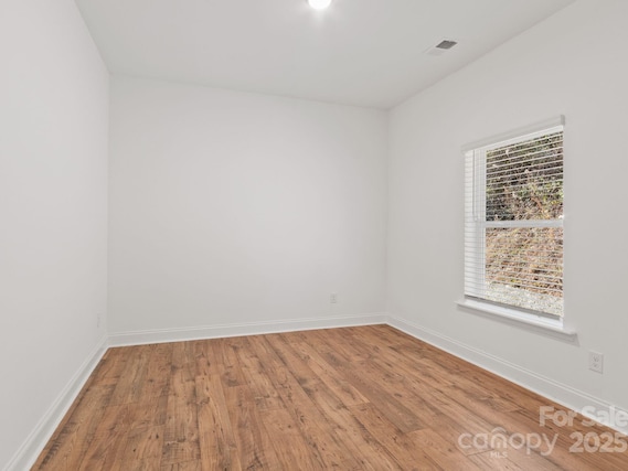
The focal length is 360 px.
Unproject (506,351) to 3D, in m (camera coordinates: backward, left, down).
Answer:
(-2.83, -1.47, 0.89)

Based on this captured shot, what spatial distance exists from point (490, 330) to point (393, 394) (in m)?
1.06

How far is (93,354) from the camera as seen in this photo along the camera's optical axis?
285 centimetres

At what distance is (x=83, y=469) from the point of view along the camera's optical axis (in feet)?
5.35

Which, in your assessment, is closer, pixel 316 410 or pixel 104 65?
pixel 316 410

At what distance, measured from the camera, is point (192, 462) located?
1703mm

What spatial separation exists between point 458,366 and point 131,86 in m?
3.93

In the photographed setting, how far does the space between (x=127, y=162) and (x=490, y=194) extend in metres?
3.35

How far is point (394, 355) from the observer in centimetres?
328

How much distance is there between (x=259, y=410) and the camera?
87.1 inches

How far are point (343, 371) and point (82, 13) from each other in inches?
128

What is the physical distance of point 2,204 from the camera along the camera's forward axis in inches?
55.2

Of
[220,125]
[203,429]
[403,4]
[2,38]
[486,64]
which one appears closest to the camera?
[2,38]

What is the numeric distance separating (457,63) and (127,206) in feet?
10.9

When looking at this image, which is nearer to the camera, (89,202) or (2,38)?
(2,38)

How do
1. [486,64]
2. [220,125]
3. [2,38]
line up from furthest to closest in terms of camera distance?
[220,125] → [486,64] → [2,38]

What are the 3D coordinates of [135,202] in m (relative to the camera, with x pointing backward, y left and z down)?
(-3.46, 1.75, -0.32)

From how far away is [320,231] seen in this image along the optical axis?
4.18m

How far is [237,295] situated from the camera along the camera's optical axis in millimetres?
3811

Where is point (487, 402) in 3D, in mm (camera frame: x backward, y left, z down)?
(-2408, -1129, 1090)

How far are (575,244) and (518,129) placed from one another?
93 cm

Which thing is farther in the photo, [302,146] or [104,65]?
[302,146]

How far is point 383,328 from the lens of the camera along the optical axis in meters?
4.23
